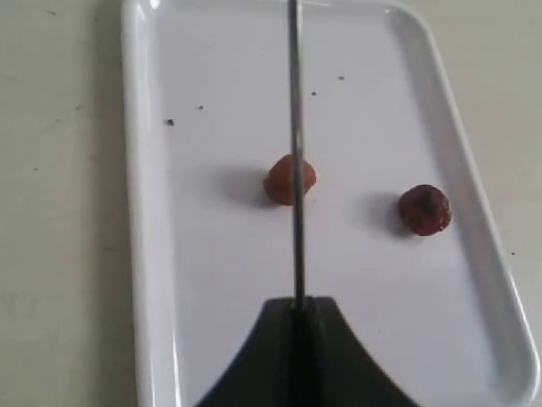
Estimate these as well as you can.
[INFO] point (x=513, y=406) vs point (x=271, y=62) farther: point (x=271, y=62)
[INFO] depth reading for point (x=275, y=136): 28.5 cm
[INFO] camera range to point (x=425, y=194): 27.1 cm
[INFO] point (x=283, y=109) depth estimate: 29.4 cm
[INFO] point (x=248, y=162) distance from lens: 27.4 cm
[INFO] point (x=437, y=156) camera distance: 31.1 cm
